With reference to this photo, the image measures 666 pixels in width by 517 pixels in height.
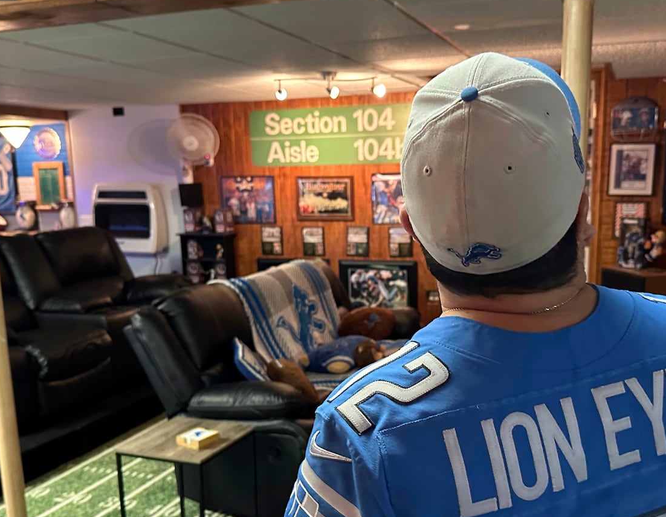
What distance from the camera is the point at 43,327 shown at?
537cm

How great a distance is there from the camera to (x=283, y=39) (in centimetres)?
392

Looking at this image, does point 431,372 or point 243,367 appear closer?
point 431,372

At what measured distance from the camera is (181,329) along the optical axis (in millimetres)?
3638

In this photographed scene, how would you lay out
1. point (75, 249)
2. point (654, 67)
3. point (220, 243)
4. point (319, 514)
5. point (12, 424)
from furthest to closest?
point (220, 243) → point (75, 249) → point (654, 67) → point (12, 424) → point (319, 514)

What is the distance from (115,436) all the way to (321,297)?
1653 mm

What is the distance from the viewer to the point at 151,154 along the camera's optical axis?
760 centimetres

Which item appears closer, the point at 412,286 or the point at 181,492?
the point at 181,492

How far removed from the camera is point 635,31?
11.8ft

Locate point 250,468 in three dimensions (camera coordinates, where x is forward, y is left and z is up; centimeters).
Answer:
(320, 37, -96)

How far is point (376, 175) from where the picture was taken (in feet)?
22.2

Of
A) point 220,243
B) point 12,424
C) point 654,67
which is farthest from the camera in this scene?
point 220,243

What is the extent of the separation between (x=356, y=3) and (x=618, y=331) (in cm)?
258

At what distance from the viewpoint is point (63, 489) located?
12.5 feet

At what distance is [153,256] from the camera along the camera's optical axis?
7697mm

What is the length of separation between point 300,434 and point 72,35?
92.8 inches

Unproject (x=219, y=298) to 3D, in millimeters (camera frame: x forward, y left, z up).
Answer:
(4030, 634, -228)

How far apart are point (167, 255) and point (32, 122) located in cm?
210

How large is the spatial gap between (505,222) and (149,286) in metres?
5.49

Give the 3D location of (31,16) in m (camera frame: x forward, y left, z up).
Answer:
(2.42, 0.97, 0.78)

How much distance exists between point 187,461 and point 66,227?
601 centimetres

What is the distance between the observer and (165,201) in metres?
7.58

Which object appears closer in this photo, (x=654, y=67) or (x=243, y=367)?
(x=243, y=367)
